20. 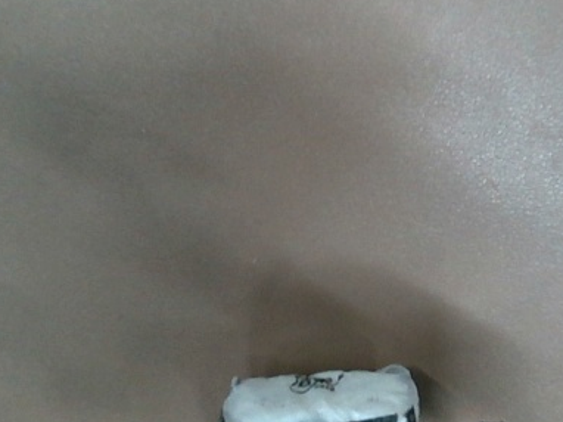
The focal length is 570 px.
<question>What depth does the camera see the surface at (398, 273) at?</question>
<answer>6.2 in.</answer>
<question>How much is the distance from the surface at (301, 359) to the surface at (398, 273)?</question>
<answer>1.5 in.</answer>
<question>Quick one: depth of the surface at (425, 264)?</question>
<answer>6.1 in.</answer>
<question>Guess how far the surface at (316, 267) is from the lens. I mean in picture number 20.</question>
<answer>6.3 in.</answer>
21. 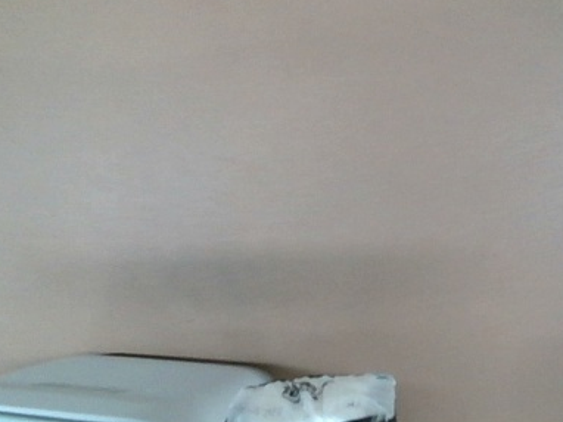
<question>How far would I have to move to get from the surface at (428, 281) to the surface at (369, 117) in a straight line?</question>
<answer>3.7 in.</answer>
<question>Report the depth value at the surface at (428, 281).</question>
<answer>11.6 in.</answer>
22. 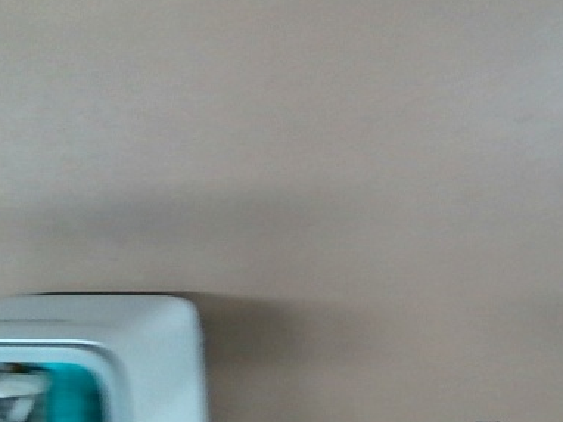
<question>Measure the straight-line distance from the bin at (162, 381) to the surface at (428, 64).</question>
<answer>9.3 in.</answer>
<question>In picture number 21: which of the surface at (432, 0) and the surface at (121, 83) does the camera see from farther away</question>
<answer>The surface at (121, 83).</answer>
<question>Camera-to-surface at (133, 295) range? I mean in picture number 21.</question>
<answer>14.1 in.</answer>
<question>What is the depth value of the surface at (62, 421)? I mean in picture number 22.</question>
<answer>11.3 in.</answer>
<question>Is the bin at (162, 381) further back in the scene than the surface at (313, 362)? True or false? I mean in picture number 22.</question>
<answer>False.</answer>
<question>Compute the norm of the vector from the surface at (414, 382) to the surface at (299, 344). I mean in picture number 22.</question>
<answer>3.1 in.</answer>
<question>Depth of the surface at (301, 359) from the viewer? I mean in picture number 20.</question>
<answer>6.5 in.</answer>
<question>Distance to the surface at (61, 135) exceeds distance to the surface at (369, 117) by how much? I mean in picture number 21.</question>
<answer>2.8 in.</answer>
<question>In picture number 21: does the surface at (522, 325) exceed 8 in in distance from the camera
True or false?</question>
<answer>True.</answer>
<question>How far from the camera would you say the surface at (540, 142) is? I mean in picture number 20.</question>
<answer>5.7 in.</answer>
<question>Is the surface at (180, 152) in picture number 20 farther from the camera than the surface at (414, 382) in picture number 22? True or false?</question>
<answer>False.</answer>
